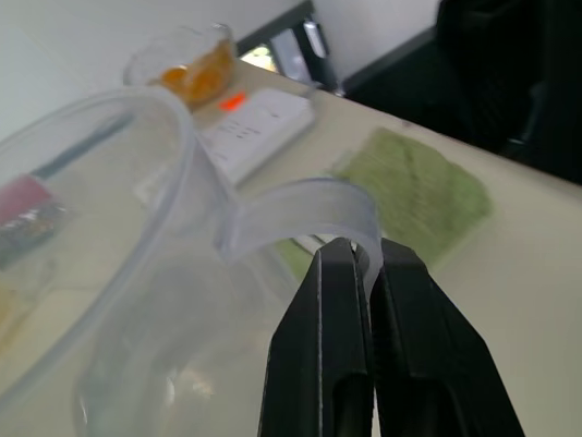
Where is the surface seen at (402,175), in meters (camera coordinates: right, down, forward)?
(0.084, -0.031, 0.323)

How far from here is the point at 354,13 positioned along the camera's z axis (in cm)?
86.5

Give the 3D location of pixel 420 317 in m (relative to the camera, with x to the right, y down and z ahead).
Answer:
(0.020, 0.015, 0.066)

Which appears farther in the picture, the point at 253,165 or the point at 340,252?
the point at 253,165

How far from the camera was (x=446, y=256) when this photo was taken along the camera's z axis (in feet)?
0.877

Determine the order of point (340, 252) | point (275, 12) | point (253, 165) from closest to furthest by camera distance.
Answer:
point (340, 252) → point (253, 165) → point (275, 12)

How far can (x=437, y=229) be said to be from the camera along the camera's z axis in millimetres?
278

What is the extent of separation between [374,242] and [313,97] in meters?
0.411

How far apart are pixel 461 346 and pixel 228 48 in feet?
1.880

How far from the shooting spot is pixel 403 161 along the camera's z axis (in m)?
0.334

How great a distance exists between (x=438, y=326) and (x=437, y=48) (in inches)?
33.14

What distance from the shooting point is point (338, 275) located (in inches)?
2.92

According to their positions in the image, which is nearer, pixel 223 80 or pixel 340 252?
pixel 340 252

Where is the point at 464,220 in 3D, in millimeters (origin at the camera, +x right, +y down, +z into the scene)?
(113, 2, 278)

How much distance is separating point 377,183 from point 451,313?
26.5 centimetres

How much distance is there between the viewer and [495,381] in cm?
6.0

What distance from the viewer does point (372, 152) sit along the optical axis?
1.177 ft

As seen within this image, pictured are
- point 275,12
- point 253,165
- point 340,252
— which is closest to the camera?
point 340,252

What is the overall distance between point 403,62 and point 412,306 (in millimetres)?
857

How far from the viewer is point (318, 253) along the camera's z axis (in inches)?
3.18

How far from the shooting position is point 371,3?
2.743 ft
